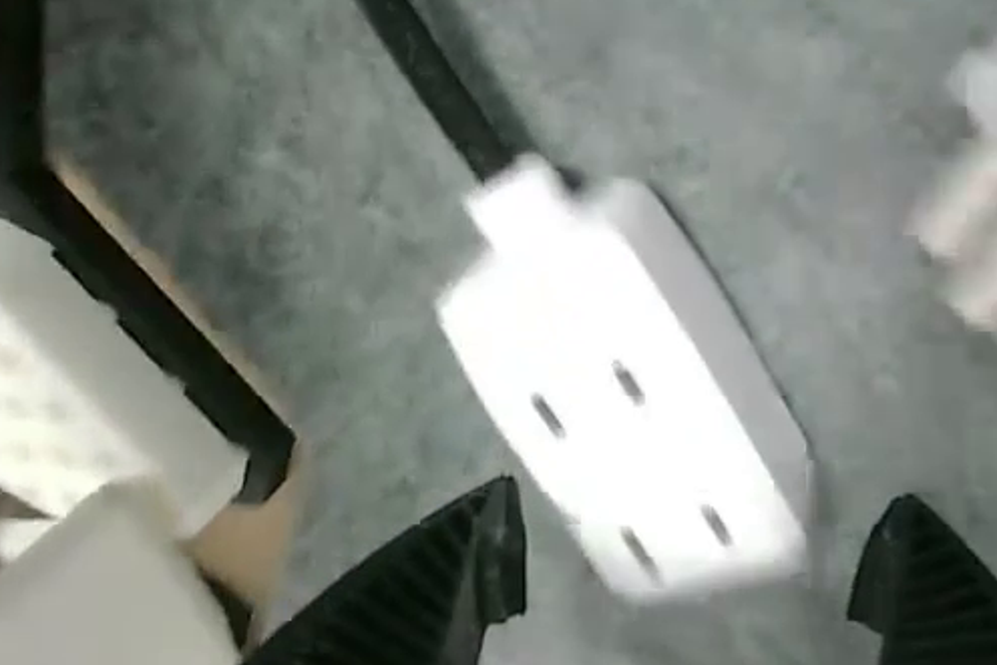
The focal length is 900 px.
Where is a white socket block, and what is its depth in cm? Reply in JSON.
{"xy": [624, 416], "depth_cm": 12.0}
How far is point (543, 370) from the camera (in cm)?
12.1
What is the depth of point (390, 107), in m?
0.119
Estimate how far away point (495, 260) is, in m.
0.117
